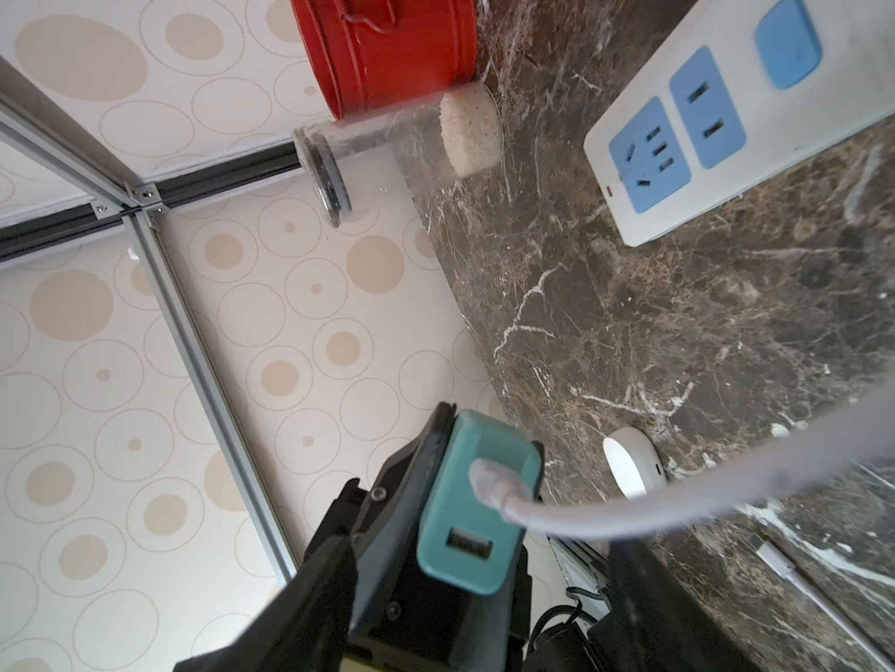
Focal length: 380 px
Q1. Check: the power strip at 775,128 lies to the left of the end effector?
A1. No

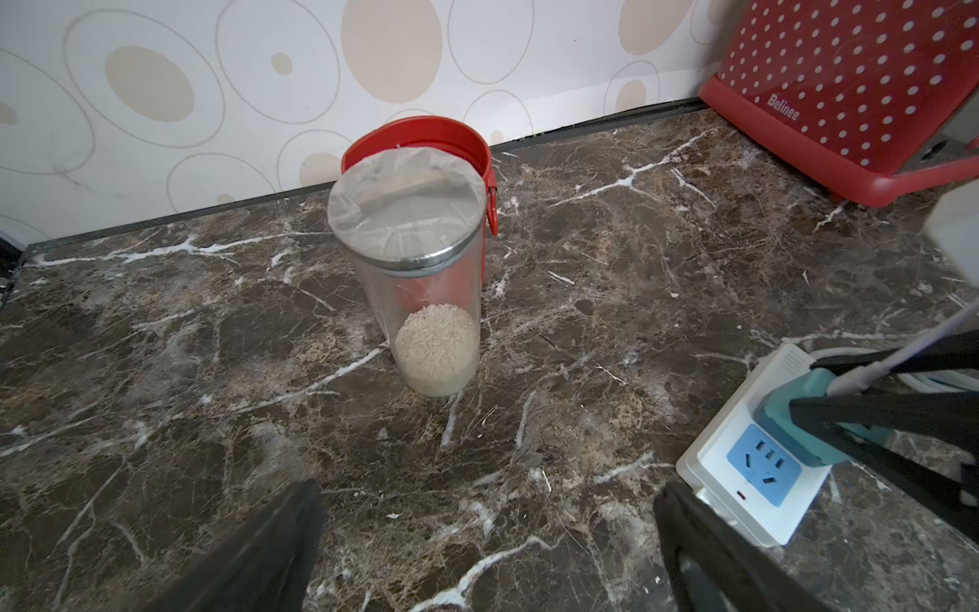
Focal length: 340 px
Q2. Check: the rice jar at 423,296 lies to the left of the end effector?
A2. Yes

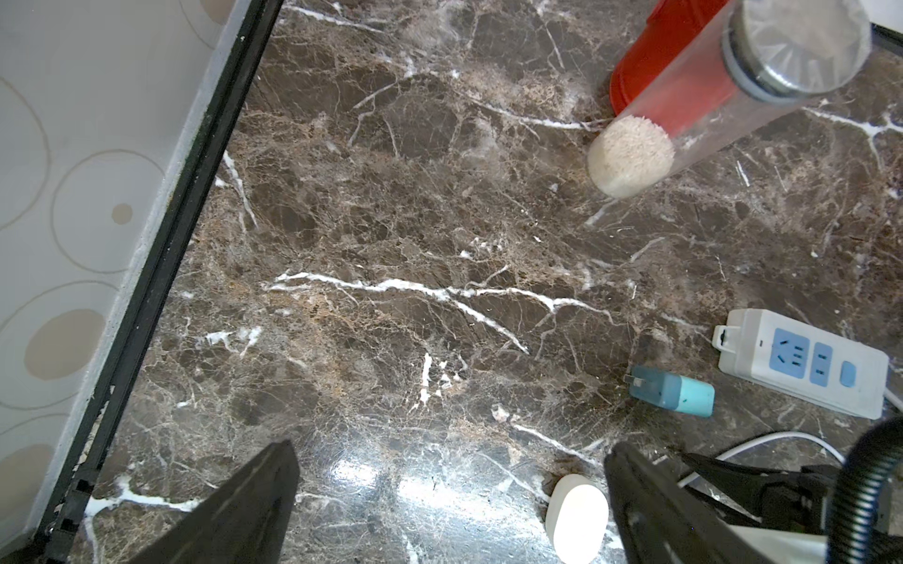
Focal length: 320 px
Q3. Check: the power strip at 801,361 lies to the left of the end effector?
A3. No

